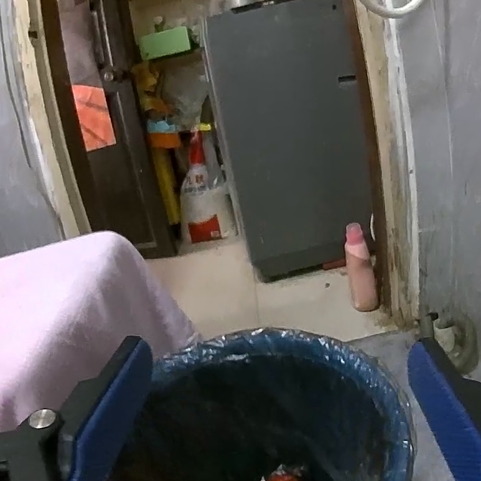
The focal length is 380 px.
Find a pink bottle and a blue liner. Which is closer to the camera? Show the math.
Pink bottle: at (359, 271), depth ≈ 97.5 cm
Blue liner: at (378, 382), depth ≈ 28.9 cm
Comparison: 28.9 < 97.5
Closer to the camera: blue liner
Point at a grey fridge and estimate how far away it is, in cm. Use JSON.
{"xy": [285, 121], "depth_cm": 105.7}
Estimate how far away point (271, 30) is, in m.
0.962
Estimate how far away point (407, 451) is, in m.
0.219
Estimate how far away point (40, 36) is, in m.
0.616
